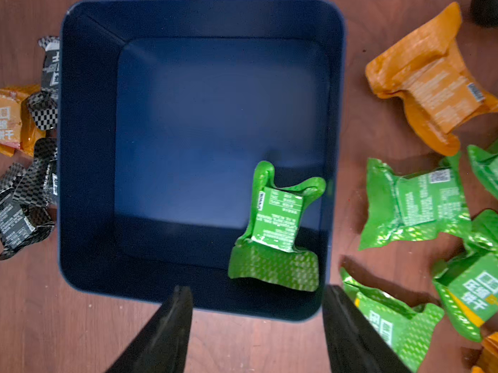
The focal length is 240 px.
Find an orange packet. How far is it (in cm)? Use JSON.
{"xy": [420, 72], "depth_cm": 17.4}
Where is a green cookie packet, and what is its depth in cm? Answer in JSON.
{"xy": [416, 205], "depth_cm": 17.6}
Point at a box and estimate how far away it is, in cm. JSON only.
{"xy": [202, 84], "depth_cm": 20.8}
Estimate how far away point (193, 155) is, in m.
0.21
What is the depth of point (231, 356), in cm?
21.7
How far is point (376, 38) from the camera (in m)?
0.19
